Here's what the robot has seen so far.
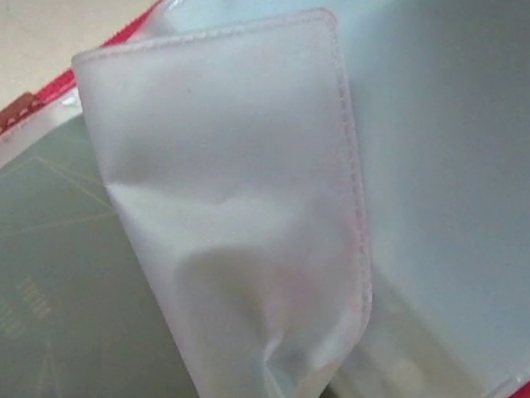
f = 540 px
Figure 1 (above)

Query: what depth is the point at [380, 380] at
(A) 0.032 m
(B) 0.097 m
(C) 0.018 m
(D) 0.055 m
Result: (B) 0.097 m
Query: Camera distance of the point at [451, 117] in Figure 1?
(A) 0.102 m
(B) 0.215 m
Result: (A) 0.102 m
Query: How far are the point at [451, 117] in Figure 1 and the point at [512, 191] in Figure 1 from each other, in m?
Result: 0.018 m
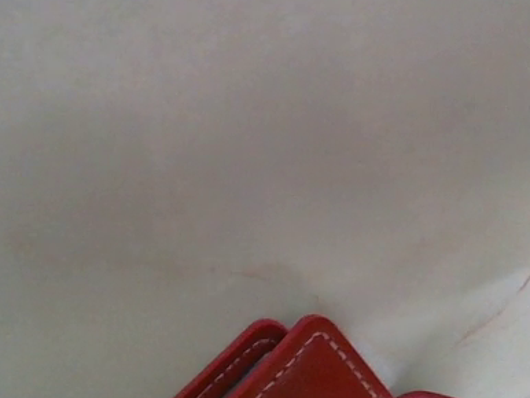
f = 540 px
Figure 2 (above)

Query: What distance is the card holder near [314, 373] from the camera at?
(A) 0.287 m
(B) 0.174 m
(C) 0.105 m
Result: (C) 0.105 m
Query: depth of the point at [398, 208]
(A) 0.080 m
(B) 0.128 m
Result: (B) 0.128 m
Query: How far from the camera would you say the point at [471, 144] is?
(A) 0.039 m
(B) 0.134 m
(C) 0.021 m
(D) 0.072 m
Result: (B) 0.134 m
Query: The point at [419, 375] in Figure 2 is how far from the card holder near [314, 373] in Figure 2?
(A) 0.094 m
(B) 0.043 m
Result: (B) 0.043 m
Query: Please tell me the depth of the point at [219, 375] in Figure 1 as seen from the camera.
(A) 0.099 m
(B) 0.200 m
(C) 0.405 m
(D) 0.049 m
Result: (A) 0.099 m
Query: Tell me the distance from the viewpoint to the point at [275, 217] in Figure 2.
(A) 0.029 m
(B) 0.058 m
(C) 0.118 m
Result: (C) 0.118 m
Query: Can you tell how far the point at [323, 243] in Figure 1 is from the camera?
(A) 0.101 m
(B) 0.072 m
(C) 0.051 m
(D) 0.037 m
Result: (A) 0.101 m
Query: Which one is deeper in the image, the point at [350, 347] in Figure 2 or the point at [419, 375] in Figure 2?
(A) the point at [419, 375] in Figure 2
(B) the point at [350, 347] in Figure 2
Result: (A) the point at [419, 375] in Figure 2
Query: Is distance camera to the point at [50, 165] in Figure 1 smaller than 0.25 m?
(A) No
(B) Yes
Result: (B) Yes
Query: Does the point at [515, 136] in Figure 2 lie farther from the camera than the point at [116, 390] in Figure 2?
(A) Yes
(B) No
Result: (A) Yes
